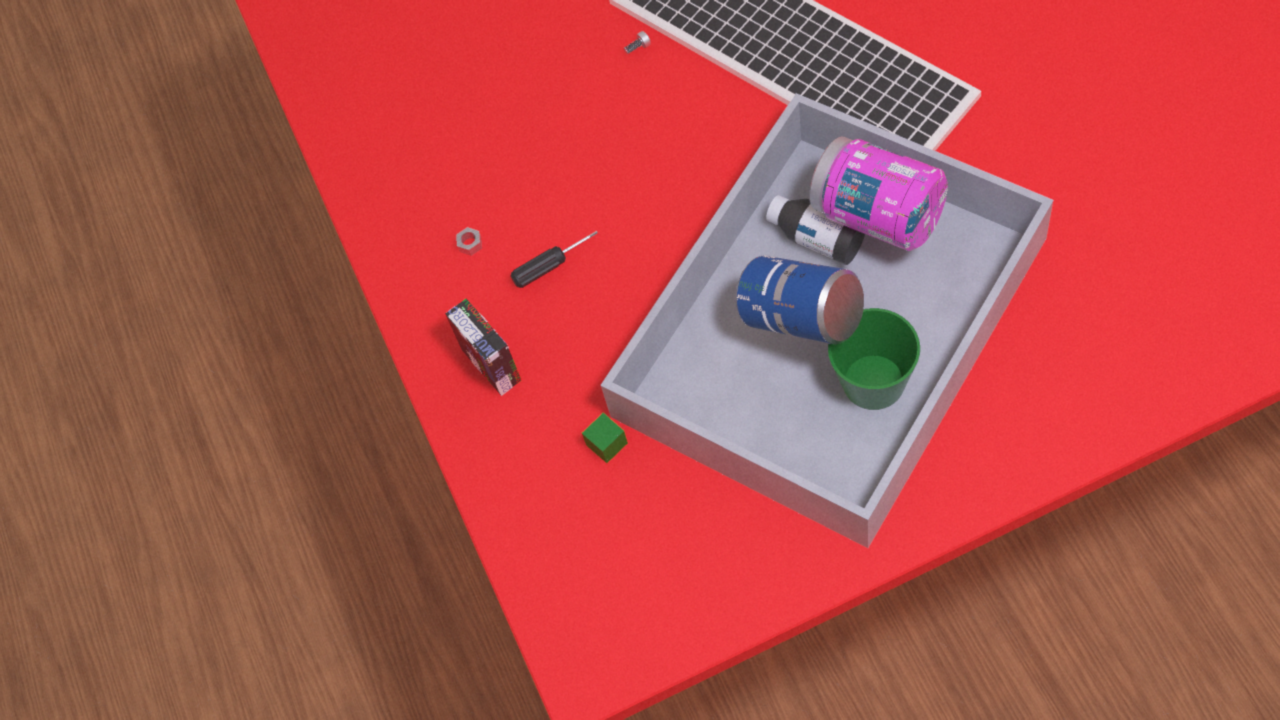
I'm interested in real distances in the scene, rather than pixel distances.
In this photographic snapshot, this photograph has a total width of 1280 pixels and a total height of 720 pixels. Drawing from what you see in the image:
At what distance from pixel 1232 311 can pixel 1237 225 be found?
4.10 inches

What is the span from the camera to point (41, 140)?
9.674 feet

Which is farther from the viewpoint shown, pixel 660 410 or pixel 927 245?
pixel 927 245

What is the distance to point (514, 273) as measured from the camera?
180.5 centimetres

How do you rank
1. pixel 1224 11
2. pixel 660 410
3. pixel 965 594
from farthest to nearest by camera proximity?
pixel 965 594
pixel 1224 11
pixel 660 410

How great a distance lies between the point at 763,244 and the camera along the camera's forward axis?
5.923ft

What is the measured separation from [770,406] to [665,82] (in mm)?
436

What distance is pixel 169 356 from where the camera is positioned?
2.709m

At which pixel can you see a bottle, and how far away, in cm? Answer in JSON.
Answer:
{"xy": [814, 229], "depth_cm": 175.5}

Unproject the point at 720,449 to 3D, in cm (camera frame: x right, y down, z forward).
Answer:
(7.9, 8.8, 163.2)

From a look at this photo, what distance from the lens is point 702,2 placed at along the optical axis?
1950 millimetres

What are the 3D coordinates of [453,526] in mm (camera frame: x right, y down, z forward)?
(-281, 251, 2510)

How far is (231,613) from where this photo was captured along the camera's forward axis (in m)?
2.488

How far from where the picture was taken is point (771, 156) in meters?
1.797

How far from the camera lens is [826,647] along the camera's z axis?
7.724 ft

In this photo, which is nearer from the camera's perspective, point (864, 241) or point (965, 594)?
point (864, 241)

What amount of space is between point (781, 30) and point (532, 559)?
0.685 meters

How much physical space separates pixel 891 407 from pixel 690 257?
0.843 ft

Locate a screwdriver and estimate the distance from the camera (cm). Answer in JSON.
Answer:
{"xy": [541, 264], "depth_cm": 180.6}
